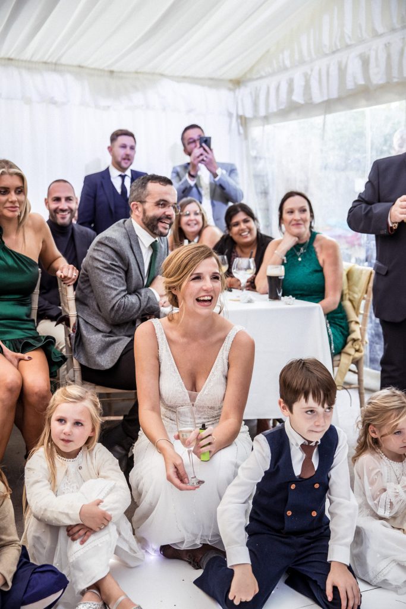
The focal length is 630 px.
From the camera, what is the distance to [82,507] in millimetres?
1883

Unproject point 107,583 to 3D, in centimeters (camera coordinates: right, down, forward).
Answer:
(-28, 82, 185)

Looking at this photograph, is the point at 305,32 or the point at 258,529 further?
the point at 305,32

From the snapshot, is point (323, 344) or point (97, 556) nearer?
point (97, 556)

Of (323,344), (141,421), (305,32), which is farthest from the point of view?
(305,32)

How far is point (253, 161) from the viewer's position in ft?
19.6

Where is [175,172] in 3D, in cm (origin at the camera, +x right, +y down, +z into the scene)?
(-25, -119, 566)

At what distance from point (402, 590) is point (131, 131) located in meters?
4.46

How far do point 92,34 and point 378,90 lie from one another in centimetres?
205

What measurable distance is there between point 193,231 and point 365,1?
6.22 ft

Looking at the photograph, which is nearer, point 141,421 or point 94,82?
point 141,421

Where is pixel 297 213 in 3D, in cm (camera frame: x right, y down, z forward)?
(53, -51, 355)

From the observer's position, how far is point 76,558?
1855 mm

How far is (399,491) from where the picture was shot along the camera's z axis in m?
2.04

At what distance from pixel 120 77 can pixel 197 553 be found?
4318 mm

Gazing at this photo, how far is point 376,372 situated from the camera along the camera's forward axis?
4586mm

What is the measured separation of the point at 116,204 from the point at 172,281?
2958 millimetres

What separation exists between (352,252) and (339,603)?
3.30m

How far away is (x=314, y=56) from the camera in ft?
15.4

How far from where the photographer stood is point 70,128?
5.26 metres

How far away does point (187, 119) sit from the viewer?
18.9 feet

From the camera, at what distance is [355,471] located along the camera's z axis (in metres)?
2.18

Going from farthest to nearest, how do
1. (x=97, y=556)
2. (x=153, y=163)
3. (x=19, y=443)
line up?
(x=153, y=163), (x=19, y=443), (x=97, y=556)
